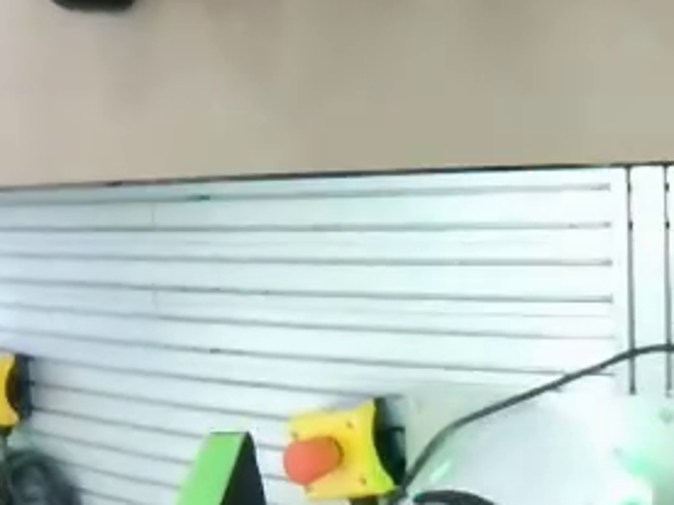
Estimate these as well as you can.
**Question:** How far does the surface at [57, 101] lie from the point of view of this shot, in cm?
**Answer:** 77.9 cm

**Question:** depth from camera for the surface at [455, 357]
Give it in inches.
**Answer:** 29.5 in

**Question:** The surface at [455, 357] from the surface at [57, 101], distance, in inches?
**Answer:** 16.6 in

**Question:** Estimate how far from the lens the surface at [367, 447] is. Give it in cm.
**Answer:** 73.8 cm

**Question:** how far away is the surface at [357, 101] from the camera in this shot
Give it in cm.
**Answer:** 62.5 cm

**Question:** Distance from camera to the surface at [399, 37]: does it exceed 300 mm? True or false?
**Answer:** true

